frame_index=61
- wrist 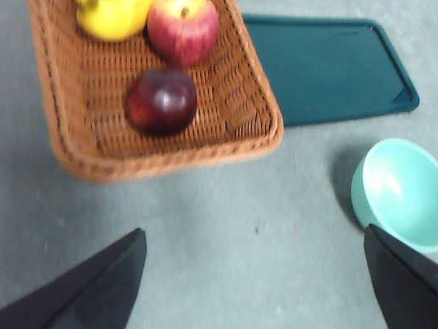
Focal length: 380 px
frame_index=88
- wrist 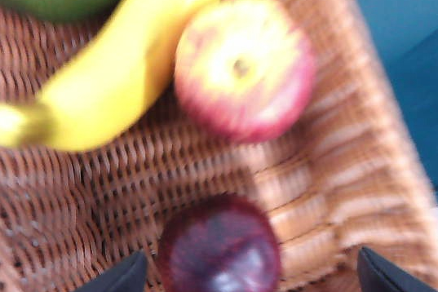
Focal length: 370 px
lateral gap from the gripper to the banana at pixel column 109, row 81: 66 millimetres left
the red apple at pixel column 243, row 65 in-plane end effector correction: 5 millimetres left, then 57 millimetres up
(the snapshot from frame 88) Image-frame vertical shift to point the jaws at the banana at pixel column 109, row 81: Up
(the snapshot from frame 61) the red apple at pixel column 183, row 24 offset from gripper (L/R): 69 millimetres left
